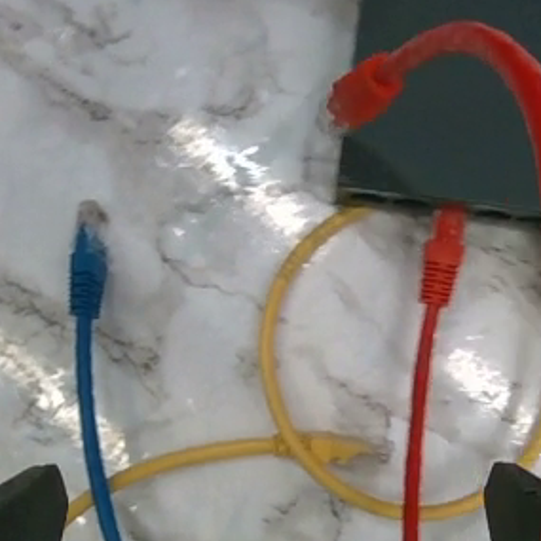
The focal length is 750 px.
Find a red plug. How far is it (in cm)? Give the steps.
Position in the image: (445, 247)
Opposite edges: (439, 306), (448, 208)
Apparent size = sqrt((448 - 439)^2 + (306 - 208)^2) = 98 px
Actual size: about 3.3 cm
Depth = focal length * actual size / apparent size = 750 * 3.3 / 98 = 25.3 cm
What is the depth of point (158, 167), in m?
0.278
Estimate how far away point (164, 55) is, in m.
0.277
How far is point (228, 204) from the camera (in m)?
0.278
